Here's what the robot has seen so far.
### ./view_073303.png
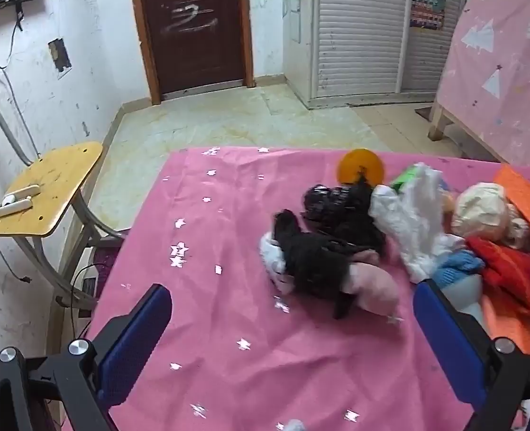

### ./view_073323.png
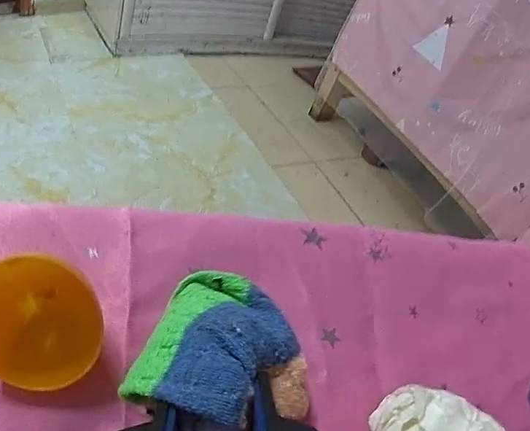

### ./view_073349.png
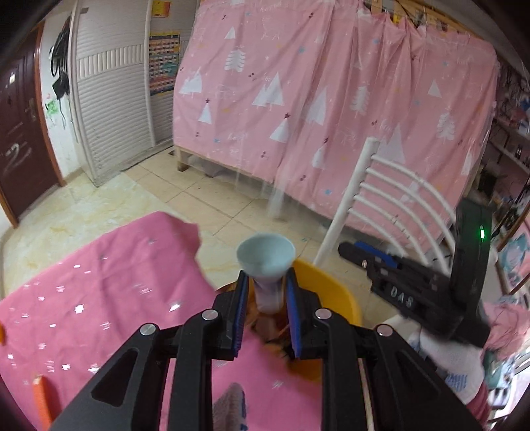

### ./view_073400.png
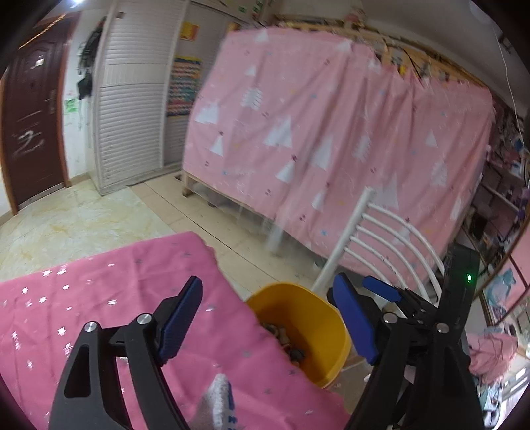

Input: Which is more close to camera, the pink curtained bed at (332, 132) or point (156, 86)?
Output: The pink curtained bed at (332, 132)
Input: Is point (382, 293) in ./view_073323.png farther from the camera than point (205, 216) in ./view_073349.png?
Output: No
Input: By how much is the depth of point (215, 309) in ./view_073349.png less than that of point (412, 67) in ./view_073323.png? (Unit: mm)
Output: 1289 mm
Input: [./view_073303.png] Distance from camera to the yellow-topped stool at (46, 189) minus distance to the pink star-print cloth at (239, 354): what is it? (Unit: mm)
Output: About 467 mm
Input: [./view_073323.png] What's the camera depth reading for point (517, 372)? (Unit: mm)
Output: About 190 mm
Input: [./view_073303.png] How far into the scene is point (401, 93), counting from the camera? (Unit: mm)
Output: About 1950 mm
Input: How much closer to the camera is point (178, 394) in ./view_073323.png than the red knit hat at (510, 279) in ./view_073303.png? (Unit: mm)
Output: 28 mm
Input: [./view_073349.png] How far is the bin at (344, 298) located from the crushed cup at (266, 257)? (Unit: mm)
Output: About 280 mm
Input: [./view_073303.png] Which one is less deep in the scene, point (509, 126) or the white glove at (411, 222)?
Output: The white glove at (411, 222)
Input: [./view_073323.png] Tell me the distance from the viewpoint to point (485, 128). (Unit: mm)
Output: About 1221 mm
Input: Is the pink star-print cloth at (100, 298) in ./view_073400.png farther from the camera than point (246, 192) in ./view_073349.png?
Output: No
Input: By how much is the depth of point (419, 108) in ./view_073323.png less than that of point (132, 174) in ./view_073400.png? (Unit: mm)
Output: 288 mm
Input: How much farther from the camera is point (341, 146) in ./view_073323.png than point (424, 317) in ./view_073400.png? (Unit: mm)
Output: 1578 mm
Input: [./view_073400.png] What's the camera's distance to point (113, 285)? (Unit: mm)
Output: About 203 mm
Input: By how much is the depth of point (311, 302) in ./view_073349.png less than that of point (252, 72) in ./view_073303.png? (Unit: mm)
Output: 2146 mm
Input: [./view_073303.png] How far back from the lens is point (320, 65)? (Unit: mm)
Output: About 1715 mm
